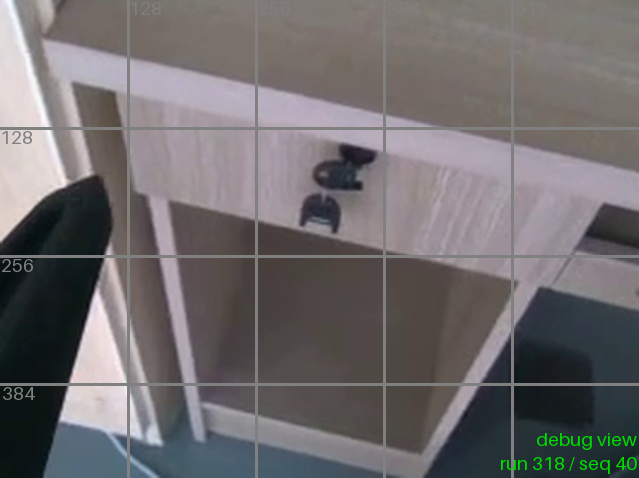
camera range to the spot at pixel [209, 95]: 42.4 centimeters
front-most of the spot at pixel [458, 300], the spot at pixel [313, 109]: The spot at pixel [313, 109]
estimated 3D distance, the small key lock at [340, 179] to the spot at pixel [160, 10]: 13.5 centimeters
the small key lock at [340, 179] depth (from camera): 45.1 centimeters
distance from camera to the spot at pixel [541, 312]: 116.4 centimeters
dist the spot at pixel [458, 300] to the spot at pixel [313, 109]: 54.6 centimeters
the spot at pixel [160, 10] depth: 43.6 centimeters
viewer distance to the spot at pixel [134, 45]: 42.2 centimeters
